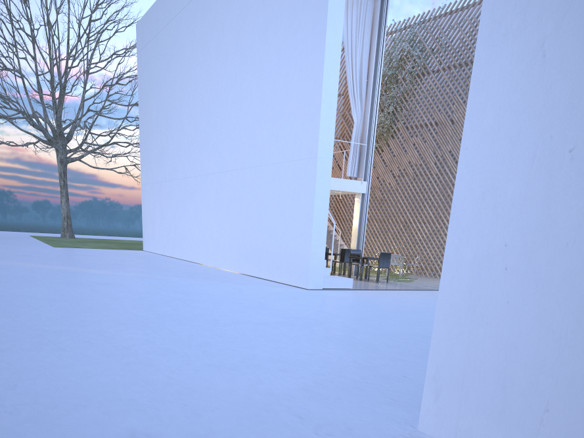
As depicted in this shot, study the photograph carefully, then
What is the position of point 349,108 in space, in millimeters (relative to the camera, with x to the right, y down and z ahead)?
(1143, -2021, 12338)

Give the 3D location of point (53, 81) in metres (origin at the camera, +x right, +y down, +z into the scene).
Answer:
(-6.26, -3.34, 16.51)

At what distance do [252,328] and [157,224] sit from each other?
344 inches

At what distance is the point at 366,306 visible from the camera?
17.0ft

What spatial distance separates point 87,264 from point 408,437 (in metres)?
7.35

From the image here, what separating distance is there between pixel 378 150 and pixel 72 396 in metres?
10.0

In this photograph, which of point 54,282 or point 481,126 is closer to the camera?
point 481,126

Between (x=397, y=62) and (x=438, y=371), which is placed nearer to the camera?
(x=438, y=371)

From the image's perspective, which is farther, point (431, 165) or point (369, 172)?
point (431, 165)

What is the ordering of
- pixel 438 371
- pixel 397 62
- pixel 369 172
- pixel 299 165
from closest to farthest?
1. pixel 438 371
2. pixel 299 165
3. pixel 369 172
4. pixel 397 62

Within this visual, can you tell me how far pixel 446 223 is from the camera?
9867 millimetres

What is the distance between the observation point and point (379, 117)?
11508 millimetres

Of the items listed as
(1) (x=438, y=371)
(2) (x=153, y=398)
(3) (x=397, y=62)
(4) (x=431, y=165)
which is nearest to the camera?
(1) (x=438, y=371)

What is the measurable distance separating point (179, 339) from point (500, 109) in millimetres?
2109

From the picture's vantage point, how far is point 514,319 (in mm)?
1521

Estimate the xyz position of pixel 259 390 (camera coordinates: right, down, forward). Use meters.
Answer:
(-0.14, 0.67, 2.16)

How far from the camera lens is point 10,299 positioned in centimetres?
428

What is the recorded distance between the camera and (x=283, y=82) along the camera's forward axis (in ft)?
23.8

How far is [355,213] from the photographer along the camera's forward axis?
359 inches

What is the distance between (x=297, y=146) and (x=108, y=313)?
3553 millimetres

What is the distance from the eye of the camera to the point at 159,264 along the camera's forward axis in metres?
8.96

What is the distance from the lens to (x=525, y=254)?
1.53 metres

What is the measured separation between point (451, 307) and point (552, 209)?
1.34ft
